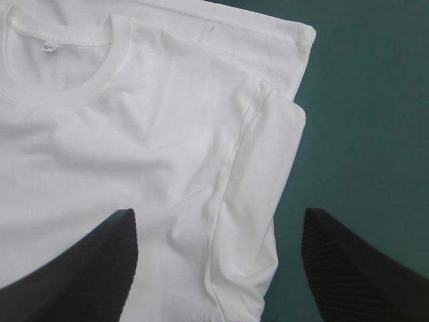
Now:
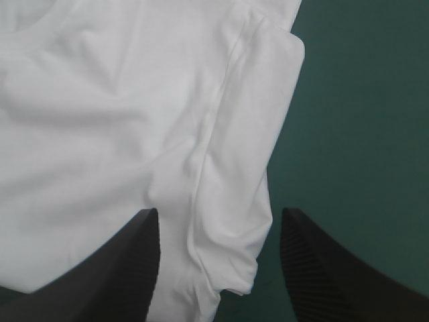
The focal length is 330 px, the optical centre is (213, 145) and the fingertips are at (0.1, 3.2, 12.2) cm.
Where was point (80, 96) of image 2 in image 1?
[116, 146]
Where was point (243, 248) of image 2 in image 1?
[253, 287]
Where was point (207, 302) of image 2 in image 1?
out of view
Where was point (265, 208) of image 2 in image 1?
[272, 251]
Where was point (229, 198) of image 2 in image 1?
[241, 241]
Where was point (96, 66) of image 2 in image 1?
[131, 122]
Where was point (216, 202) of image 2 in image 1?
[230, 244]
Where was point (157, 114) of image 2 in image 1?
[181, 165]
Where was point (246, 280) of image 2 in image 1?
[254, 315]
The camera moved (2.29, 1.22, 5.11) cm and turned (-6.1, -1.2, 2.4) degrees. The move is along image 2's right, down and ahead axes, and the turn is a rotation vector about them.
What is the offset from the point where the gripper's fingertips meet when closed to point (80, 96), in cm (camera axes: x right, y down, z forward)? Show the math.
Same point in image 1: (116, 146)
Lens distortion: small
Without the rotation = (116, 146) rotated by (6.1, 1.2, -2.4) degrees = (122, 115)
Disparity in x = 122 - 80 = 42 px
Pixels from centre = 122 - 213 = -91 px
Depth = (focal length · move right - pixels from centre · move ahead) / disparity = (330 · 2.29 - (-91) · 5.11) / 42 = (755.7 - (-465.01)) / 42 = 1220.71 / 42 = 29.1 cm
Right of the camera = (x - centre x) · depth / focal length = (80 - 213) · 29.1 / 330 = -11.7 cm
Down from the camera = (y - centre y) · depth / focal length = (96 - 145) · 29.1 / 330 = -4.3 cm
Offset = (right, down, depth) - fingertips = (-11.7, -4.3, 29.1) - (0.1, 3.2, 12.2) = (-11.8, -7.5, 16.9) cm
If I closed now, would that point be between the fingertips? no
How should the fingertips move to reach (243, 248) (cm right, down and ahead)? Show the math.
Same point in image 1: (253, 287)
Lens distortion: small
Without the rotation = (253, 287) rotated by (6.1, 1.2, -2.4) degrees = (263, 246)
Disparity in x = 263 - 243 = 20 px
Pixels from centre = 263 - 213 = 50 px
Depth = (focal length · move right - pixels from centre · move ahead) / disparity = (330 · 2.29 - 50 · 5.11) / 20 = (755.7 - 255.5) / 20 = 500.2 / 20 = 25.0 cm
Right of the camera = (x - centre x) · depth / focal length = (243 - 213) · 25.0 / 330 = 2.3 cm
Down from the camera = (y - centre y) · depth / focal length = (248 - 145) · 25.0 / 330 = 7.8 cm
Offset = (right, down, depth) - fingertips = (2.3, 7.8, 25.0) - (0.1, 3.2, 12.2) = (2.2, 4.6, 12.8) cm
If I closed now, would that point be between the fingertips? no
